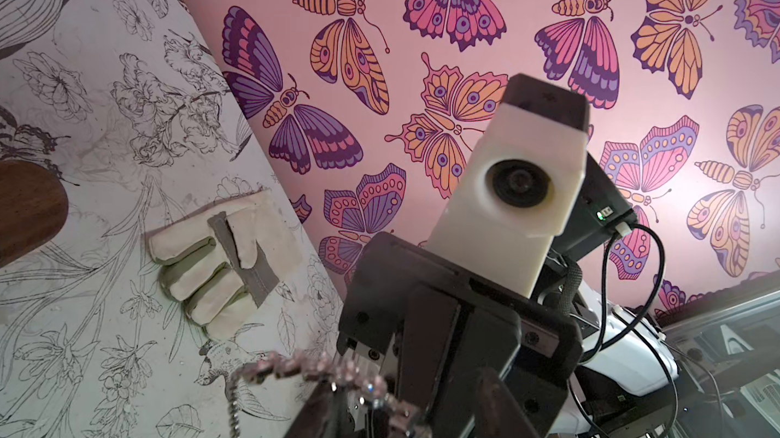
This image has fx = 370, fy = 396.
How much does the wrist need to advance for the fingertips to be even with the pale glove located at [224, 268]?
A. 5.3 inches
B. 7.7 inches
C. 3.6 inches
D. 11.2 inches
D
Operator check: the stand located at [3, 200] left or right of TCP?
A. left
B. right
A
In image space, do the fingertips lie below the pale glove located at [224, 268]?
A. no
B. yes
B
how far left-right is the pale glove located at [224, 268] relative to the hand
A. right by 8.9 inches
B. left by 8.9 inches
B
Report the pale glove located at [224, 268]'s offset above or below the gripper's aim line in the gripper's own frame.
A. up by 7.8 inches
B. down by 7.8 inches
B
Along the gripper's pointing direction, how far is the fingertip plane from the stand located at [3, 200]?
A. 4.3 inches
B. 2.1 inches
A
